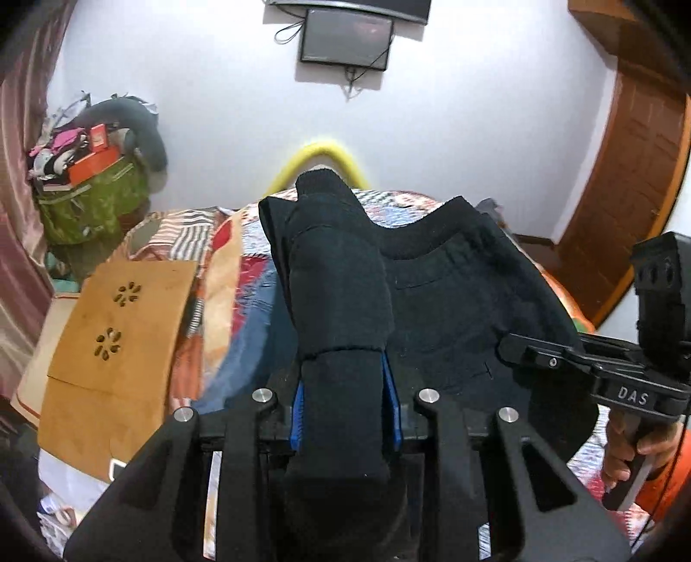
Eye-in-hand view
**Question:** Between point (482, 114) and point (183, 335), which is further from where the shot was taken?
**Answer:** Point (482, 114).

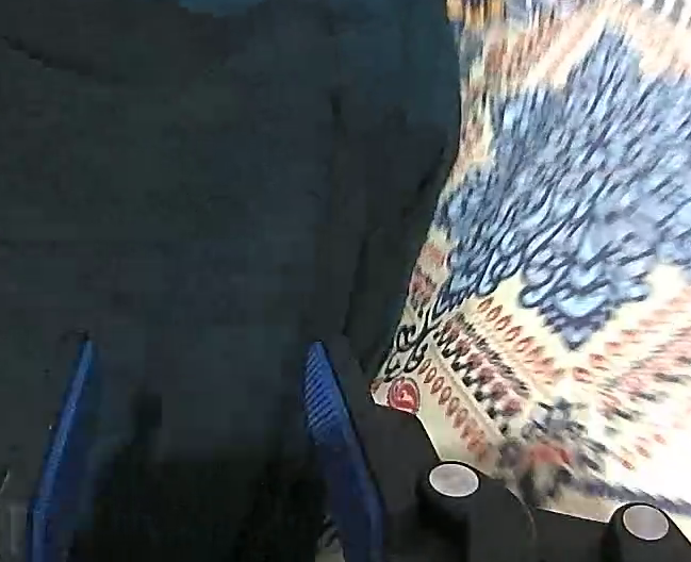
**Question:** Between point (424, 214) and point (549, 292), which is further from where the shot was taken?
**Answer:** Point (424, 214).

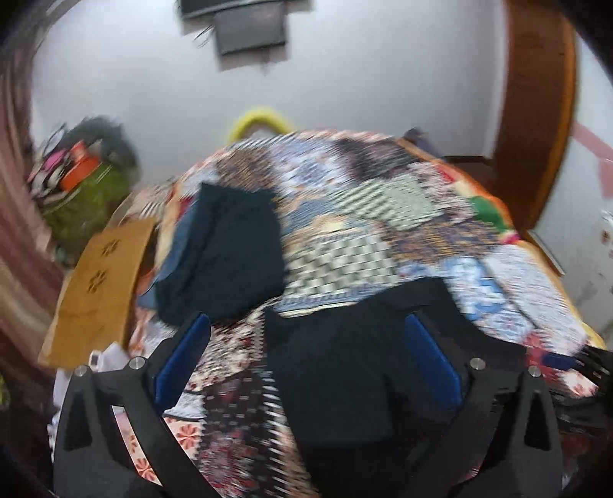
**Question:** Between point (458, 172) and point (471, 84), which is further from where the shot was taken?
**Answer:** Point (471, 84).

